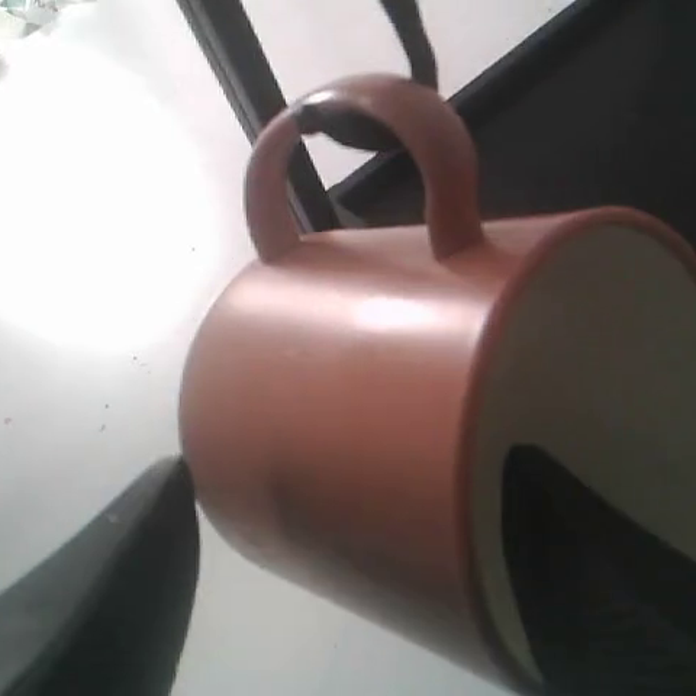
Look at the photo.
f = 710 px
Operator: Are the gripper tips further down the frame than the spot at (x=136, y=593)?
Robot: no
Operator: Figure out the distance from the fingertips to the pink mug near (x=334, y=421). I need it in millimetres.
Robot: 18 mm
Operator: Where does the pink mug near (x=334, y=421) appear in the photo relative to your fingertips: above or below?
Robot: above
